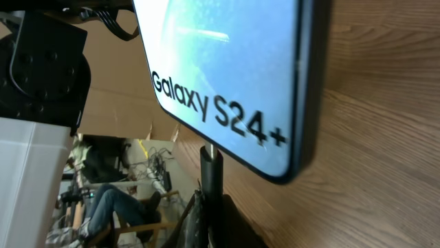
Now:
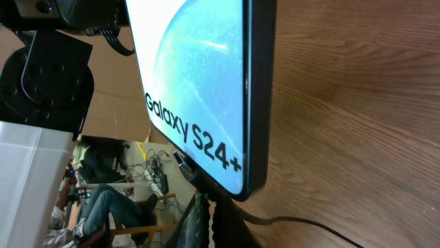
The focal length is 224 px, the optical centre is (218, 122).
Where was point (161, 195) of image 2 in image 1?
[164, 192]
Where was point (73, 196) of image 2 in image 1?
[77, 197]
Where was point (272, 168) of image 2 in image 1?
hidden
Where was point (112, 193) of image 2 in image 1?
[115, 192]
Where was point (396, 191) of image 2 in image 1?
[409, 179]
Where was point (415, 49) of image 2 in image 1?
[427, 30]
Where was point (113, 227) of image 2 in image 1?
[118, 226]
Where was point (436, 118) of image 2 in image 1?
out of view
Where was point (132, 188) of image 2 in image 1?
[135, 186]
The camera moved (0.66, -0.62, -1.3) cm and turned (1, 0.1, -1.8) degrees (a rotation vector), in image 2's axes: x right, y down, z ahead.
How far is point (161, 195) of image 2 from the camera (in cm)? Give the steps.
In image 1: (164, 192)
Lens distortion: small
With the camera's turn undone = (164, 192) rotated by (-1, -0.1, 1.8) degrees = (161, 195)
Shift in x = 161 - 161 = 0 px, too small to triangulate
Depth by eye ≈ 257.2 cm
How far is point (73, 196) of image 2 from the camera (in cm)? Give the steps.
In image 1: (77, 197)
Lens distortion: small
With the camera's turn undone = (77, 197) rotated by (-1, -0.1, 1.8) degrees = (73, 197)
Shift in y = 197 - 196 = 1 px, too small to triangulate
Depth by eye ≈ 213.1 cm
